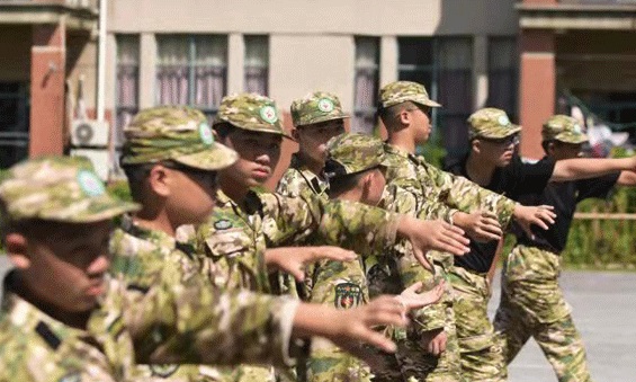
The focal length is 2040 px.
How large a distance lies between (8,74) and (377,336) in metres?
35.8

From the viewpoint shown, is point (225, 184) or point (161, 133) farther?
point (225, 184)

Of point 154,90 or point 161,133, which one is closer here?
point 161,133

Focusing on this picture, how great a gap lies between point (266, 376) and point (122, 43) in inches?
1305

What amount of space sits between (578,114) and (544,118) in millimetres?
753

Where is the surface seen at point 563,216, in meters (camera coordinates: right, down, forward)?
(1.59, 0.17, 13.26)

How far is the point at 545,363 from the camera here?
17.5 metres

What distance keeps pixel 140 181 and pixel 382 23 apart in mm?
33012

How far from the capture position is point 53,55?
3800 cm

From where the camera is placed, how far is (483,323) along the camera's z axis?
469 inches

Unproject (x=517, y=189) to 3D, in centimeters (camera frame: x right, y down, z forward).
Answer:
(122, -1, 1254)

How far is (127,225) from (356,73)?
3316 cm

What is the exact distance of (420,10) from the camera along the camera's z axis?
1536 inches

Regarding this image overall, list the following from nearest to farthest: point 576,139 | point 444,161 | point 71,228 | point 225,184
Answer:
point 71,228, point 225,184, point 576,139, point 444,161

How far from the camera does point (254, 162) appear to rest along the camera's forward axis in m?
8.23

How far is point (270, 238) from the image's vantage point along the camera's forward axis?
825cm

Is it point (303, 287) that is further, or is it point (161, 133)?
point (303, 287)

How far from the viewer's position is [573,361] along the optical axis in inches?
517

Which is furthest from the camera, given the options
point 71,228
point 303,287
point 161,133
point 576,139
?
point 576,139

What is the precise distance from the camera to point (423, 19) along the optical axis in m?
39.1

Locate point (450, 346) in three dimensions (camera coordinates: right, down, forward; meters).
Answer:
(0.71, 0.83, 10.92)

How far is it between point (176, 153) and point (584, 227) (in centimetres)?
2580

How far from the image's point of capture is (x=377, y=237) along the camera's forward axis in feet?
26.0
